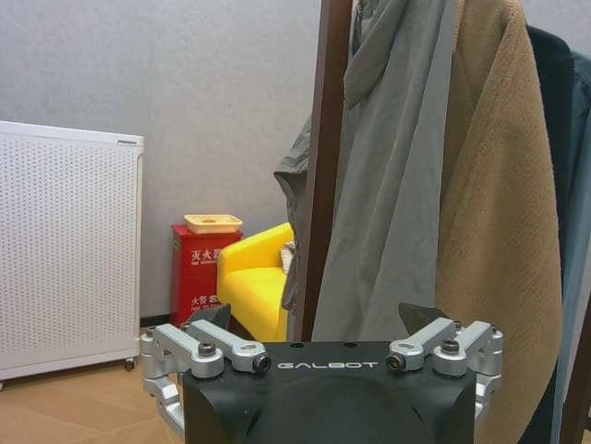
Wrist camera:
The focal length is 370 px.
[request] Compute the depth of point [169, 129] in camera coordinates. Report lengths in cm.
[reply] It's 167.1 centimeters away.
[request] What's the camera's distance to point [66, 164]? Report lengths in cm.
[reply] Close to 121.4 centimeters.
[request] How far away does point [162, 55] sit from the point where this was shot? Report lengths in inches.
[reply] It's roughly 62.6 inches from the lens.
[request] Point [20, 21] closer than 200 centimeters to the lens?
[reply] yes
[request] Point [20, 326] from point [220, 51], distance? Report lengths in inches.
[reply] Close to 55.0 inches.
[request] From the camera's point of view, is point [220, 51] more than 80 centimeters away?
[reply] yes
